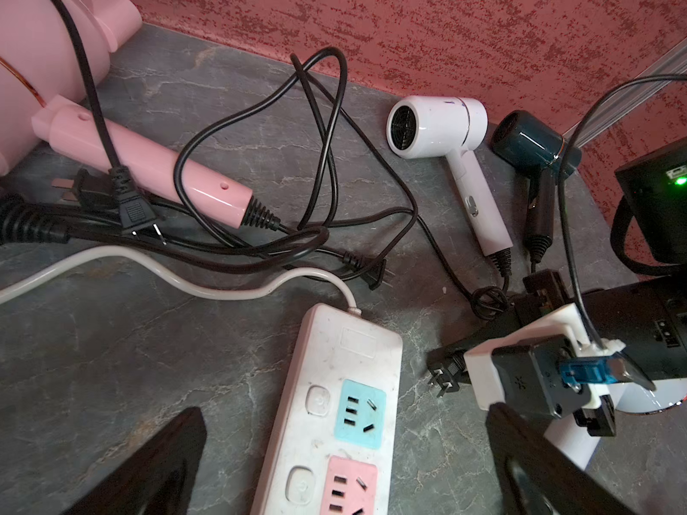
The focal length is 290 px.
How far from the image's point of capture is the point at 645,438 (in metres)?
0.35

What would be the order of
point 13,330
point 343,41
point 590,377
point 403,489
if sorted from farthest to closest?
point 343,41 → point 403,489 → point 13,330 → point 590,377

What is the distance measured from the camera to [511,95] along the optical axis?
1.643 ft

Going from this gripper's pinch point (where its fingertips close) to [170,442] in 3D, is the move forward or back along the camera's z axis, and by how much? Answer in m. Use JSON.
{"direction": "back", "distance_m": 0.017}

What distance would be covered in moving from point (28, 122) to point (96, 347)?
0.439 ft

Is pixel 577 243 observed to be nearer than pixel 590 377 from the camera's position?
No

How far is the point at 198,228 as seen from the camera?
230 millimetres

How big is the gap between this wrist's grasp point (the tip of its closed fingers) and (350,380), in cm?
11.0

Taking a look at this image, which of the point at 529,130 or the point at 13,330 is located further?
the point at 529,130

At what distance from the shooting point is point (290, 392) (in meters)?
0.19

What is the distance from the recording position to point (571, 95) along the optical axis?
0.53 m

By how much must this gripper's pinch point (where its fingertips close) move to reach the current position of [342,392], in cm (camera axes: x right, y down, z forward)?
(-0.1, 3.5, 10.1)

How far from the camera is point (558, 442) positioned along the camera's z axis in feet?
0.83

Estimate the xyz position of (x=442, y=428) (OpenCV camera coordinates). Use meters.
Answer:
(0.084, 0.136, 0.246)

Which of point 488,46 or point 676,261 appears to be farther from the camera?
point 488,46

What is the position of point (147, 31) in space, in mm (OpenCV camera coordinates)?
(-194, -210, 287)

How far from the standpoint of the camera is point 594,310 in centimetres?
19.5

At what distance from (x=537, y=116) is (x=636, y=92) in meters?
0.17

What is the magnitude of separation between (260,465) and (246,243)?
0.14 m

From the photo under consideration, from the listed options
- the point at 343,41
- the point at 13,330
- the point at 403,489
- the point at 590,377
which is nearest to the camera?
the point at 590,377

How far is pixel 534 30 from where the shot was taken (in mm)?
402

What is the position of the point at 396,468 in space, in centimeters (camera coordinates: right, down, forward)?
(4.0, 14.9, 21.8)

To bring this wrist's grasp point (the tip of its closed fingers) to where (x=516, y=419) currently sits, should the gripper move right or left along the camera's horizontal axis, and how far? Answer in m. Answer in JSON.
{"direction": "right", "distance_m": 0.049}

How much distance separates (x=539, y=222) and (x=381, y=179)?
9.55 inches

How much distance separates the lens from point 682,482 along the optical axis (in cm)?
34.1

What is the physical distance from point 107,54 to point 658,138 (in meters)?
0.82

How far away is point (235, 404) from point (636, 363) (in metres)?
0.26
